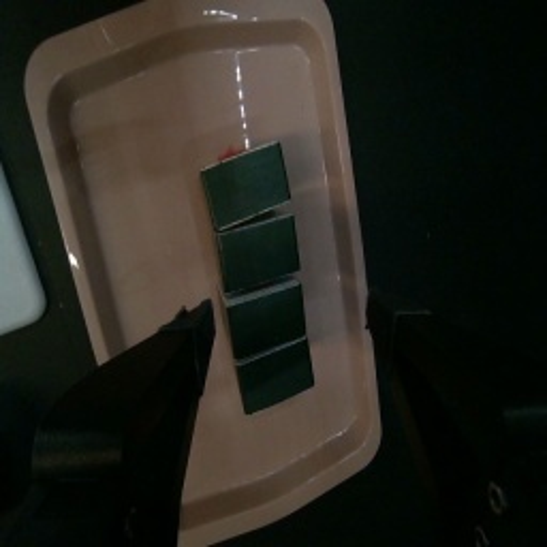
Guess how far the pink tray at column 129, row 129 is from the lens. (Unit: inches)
About 6.7 in.

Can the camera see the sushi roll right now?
no

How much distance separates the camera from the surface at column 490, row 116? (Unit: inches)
Depth: 8.4 in.

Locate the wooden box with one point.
I don't see a wooden box.

